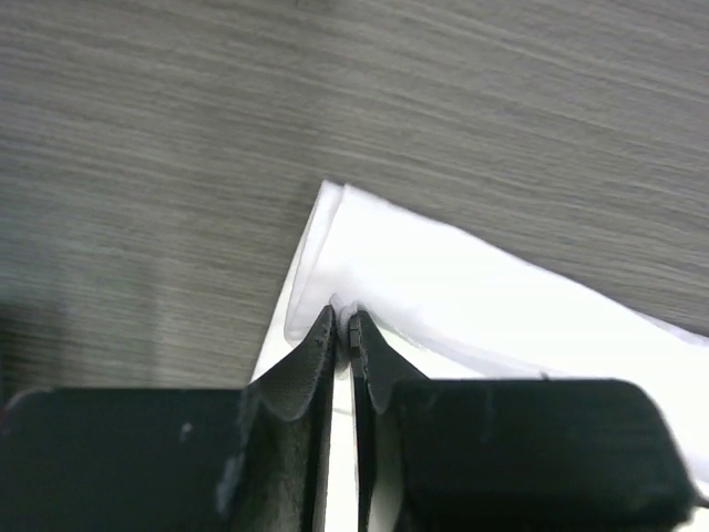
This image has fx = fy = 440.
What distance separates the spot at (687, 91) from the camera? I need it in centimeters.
approximately 21.9 cm
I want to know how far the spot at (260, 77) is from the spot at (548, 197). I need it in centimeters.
approximately 14.7 cm
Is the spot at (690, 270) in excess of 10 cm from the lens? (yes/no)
yes
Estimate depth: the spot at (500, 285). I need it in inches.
approximately 8.2 in
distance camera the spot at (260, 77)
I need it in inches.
approximately 7.5 in
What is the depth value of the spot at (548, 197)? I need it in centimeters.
approximately 21.2 cm
